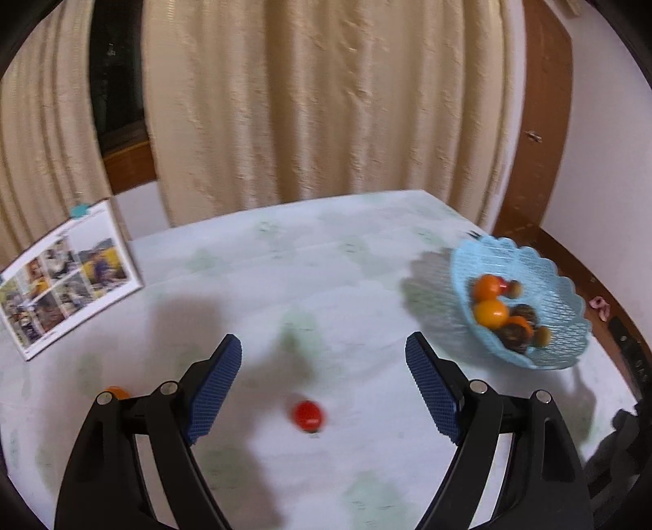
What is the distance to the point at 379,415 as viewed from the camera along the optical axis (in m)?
0.185

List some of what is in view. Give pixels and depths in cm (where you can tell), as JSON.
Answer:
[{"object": "tablecloth", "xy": [285, 285], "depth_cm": 30.8}, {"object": "red tomato", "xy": [309, 415], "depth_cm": 17.0}, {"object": "blue basket", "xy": [564, 304]}, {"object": "dark fruit", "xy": [514, 335], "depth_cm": 18.3}]

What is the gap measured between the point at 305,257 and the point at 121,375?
0.288 meters

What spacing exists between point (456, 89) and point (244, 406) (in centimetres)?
92.0

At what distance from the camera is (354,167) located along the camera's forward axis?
62.3 cm

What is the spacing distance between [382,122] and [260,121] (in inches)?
14.48

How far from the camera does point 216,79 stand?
38.7cm

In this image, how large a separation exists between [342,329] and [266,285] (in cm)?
11.2

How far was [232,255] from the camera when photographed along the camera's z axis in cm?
35.4

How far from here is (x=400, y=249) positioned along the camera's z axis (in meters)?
0.367

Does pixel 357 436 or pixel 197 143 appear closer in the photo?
pixel 357 436

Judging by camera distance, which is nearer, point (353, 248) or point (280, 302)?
point (280, 302)

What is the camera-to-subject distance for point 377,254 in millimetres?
355

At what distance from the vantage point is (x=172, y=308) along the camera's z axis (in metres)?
0.274

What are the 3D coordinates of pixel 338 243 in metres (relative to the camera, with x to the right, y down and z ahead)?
(0.023, -0.039, 0.377)

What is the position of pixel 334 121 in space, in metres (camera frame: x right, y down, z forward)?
(0.029, -0.394, 0.586)

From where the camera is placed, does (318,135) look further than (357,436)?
Yes

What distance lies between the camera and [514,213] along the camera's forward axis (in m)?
1.360
